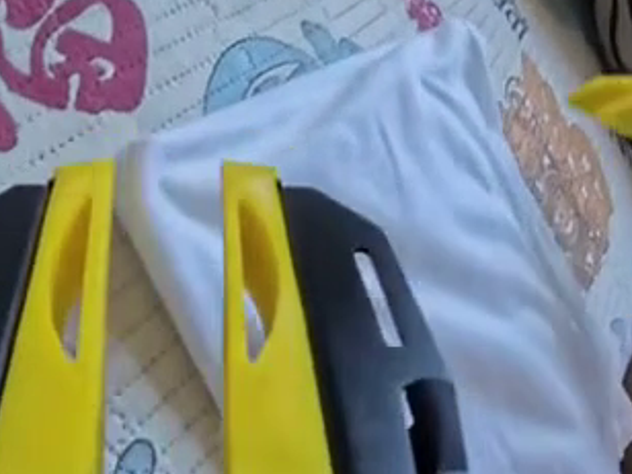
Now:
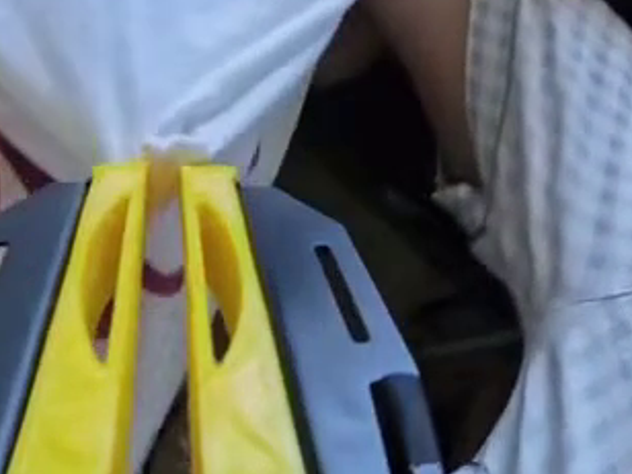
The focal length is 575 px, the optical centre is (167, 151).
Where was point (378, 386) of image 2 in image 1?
on the gripper
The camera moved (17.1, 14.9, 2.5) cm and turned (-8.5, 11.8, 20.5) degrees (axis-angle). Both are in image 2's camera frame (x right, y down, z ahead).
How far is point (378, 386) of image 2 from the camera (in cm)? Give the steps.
In image 1: it moves with the camera, so can't triangulate
Depth by eye ≈ 7.3 cm
